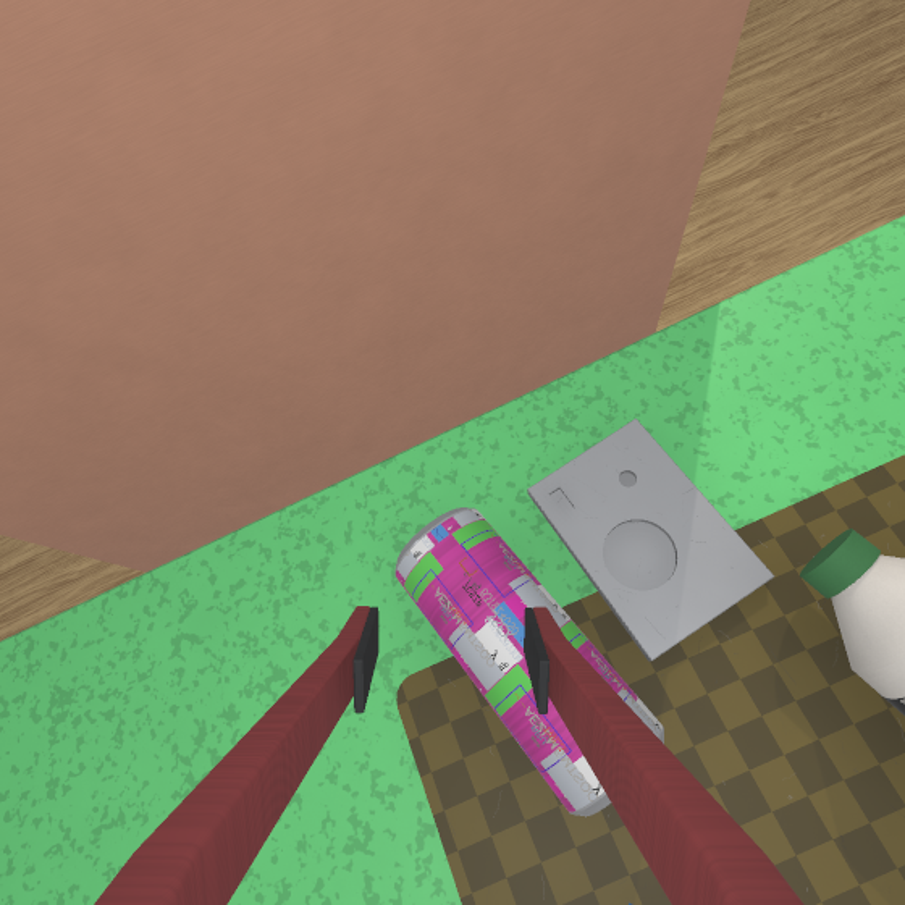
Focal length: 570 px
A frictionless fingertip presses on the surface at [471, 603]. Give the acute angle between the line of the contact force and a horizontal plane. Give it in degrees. Approx. 80 degrees.
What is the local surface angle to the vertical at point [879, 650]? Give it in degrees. Approx. 24 degrees.
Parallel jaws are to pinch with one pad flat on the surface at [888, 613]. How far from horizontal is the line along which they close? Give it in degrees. Approx. 43 degrees.
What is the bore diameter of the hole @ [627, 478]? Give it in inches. Approx. 0.4 inches.
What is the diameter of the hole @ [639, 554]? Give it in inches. Approx. 1.4 inches.
